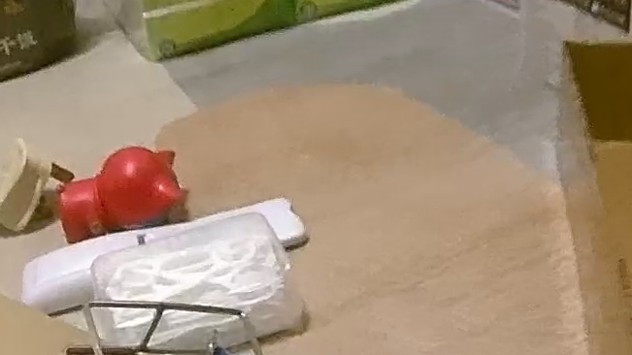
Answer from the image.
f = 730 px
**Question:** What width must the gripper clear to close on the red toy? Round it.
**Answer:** Probably around 4 centimetres.

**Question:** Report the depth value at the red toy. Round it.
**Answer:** It's 36 centimetres away.

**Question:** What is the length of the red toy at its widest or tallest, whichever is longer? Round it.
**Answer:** around 7 centimetres

